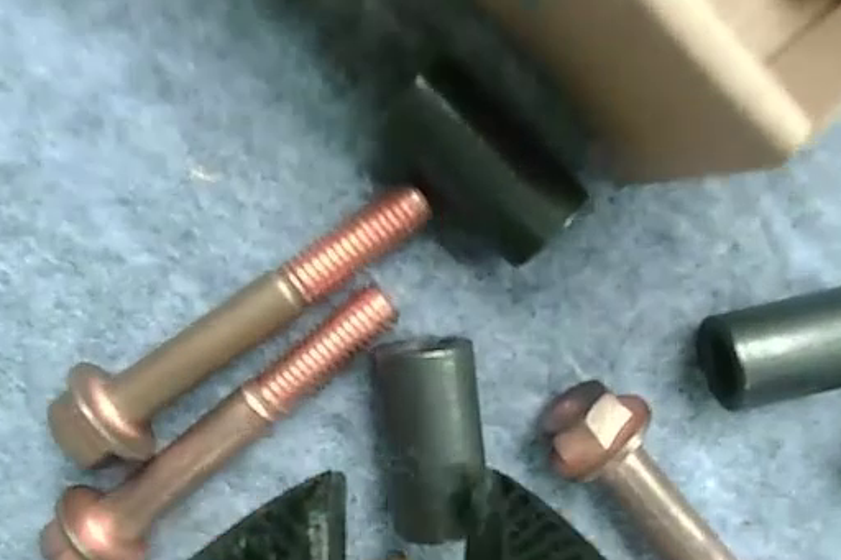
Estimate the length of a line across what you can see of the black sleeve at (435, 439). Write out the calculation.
True size ~ 1.7 cm
Edge pixels: (384, 445), (482, 435)
Size in the image = sqrt((482 - 384)**2 + (445 - 435)**2) = 99 px
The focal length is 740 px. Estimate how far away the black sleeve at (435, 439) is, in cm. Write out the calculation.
Depth = focal length * true size / size in the image = 740 * 1.7 / 99 = 12.7 cm
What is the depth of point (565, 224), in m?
0.119
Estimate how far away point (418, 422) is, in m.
0.125
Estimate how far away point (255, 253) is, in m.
0.135
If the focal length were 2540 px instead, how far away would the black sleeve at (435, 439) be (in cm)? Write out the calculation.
Depth = focal length * true size / size in the image = 2540 * 1.7 / 99 = 43.6 cm
